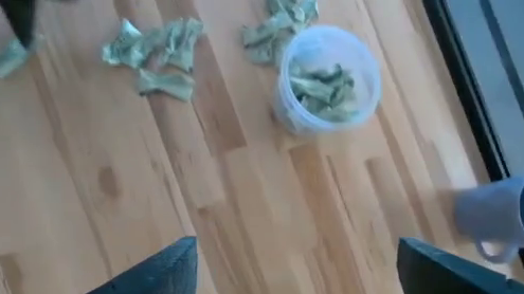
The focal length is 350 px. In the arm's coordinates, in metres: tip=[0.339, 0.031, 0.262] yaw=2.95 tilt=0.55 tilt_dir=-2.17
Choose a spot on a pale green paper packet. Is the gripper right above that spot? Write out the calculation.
Pale green paper packet: pixel (174, 84)
Going straight down, the gripper lands at: (221, 242)
Error right in the picture ~ -0.057 m
Error up in the picture ~ 0.172 m
Picture right, in the arm's axes = (cos(yaw), sin(yaw)) = (cos(2.95), sin(2.95)) = (-0.982, 0.190)
Picture up, in the arm's axes = (-sin(yaw), cos(yaw)) = (-0.190, -0.982)
Move = error right * picture right + error up * picture up = -0.057 * (-0.982, 0.190) + 0.172 * (-0.190, -0.982) = (0.023, -0.180) m
Goal = tip + move = (0.339, 0.031) + (0.023, -0.180) = (0.362, -0.149) m
Distance to move = sqrt(0.023**2 + (-0.180)**2) = 0.181 m
Lined up (within 0.02 m)? 0.181 >= 0.02, so no
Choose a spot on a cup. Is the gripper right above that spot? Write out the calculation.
Cup: pixel (517, 212)
Going straight down, the gripper lands at: (221, 242)
Error right in the picture ~ 0.308 m
Error up in the picture ~ 0.033 m
Picture right, in the arm's axes = (cos(yaw), sin(yaw)) = (cos(2.95), sin(2.95)) = (-0.982, 0.190)
Picture up, in the arm's axes = (-sin(yaw), cos(yaw)) = (-0.190, -0.982)
Move = error right * picture right + error up * picture up = 0.308 * (-0.982, 0.190) + 0.033 * (-0.190, -0.982) = (-0.309, 0.026) m
Goal = tip + move = (0.339, 0.031) + (-0.309, 0.026) = (0.030, 0.057) m
Distance to move = sqrt((-0.309)**2 + 0.026**2) = 0.310 m
Lined up (within 0.02 m)? 0.310 >= 0.02, so no
